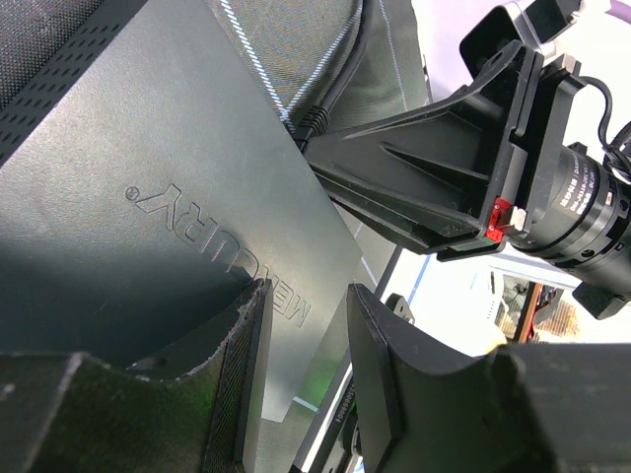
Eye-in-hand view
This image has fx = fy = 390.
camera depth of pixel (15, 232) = 8 cm
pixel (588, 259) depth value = 20 cm
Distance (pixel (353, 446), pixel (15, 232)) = 29 cm
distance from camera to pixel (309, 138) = 18 cm
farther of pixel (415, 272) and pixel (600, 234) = pixel (415, 272)
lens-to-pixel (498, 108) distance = 18 cm
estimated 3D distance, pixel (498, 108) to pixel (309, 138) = 9 cm
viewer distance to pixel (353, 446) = 30 cm
